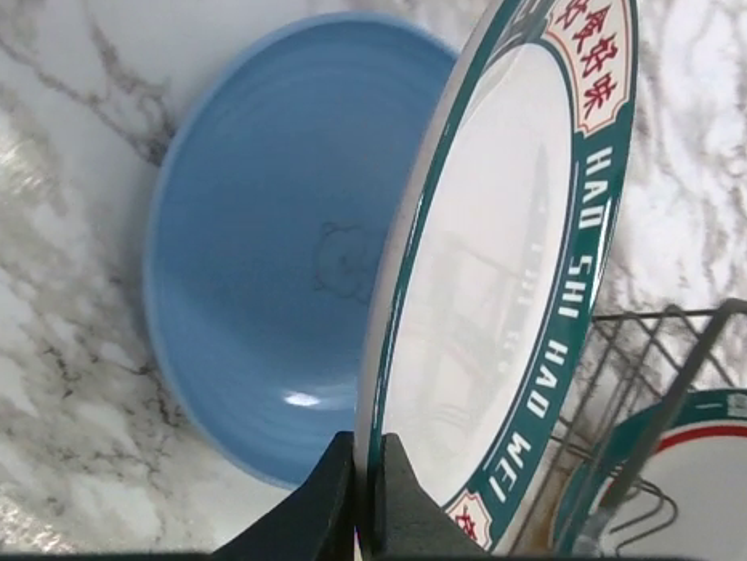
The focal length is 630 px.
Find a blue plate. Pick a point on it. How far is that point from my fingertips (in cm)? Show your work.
Where the fingertips would meet: at (370, 446), depth ≈ 14.9 cm
Blue plate: at (276, 197), depth ≈ 25.3 cm
Forward = object depth − fingertip depth = 25.3 − 14.9 = 10.4 cm
Right of the fingertips ≈ -4.2 cm
Down from the fingertips ≈ -8.7 cm
Distance = √(forward² + right² + down²) = √(10.4² + (-4.2)² + (-8.7)²) = 14.2 cm
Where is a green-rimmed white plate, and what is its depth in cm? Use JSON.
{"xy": [497, 246], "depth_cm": 20.7}
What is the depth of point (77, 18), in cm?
20.1
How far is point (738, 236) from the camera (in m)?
0.540
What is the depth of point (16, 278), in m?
0.207
